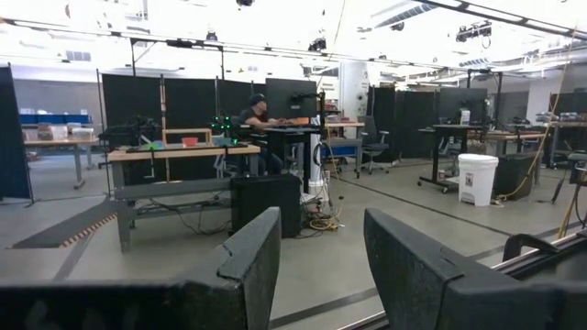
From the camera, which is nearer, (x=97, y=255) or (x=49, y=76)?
(x=97, y=255)

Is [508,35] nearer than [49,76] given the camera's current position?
No

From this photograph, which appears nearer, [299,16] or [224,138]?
[224,138]

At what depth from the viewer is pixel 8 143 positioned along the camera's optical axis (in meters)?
3.249

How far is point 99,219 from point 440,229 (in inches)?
134.38

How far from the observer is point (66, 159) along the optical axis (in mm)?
4966

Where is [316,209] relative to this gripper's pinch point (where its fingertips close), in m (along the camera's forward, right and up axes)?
(3.059, 0.212, -0.423)

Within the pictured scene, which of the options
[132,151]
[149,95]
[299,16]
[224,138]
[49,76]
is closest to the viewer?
[132,151]

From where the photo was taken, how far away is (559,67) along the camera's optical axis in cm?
453.8

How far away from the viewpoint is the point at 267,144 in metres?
3.211

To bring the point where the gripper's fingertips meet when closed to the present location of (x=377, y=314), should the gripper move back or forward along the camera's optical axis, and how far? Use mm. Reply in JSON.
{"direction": "forward", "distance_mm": 257}

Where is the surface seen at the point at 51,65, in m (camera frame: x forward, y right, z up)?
(3.679, -3.058, 1.283)

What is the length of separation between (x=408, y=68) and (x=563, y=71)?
2.223m

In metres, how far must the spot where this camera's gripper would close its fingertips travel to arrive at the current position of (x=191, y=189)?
2.405

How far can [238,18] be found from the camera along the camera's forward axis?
418.2cm

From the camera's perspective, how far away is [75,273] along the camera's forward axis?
2045 mm

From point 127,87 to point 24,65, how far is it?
1686 mm

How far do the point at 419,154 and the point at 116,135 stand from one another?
460.4 centimetres

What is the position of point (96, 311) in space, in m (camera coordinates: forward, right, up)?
(0.036, -0.024, -0.018)

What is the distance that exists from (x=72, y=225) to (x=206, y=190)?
1.555 m

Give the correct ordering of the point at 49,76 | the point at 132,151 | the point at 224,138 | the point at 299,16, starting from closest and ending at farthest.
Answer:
the point at 132,151 → the point at 224,138 → the point at 49,76 → the point at 299,16

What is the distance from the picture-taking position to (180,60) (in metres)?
4.066

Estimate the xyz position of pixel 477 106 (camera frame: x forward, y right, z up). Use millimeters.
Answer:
(3755, 2310, 779)

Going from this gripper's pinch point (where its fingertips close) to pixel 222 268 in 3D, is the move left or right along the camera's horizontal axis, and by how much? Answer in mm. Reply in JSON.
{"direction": "left", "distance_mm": 26}

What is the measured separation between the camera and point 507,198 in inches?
143.70

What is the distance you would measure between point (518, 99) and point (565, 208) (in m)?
2.200

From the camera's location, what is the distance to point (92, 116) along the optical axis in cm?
394.0
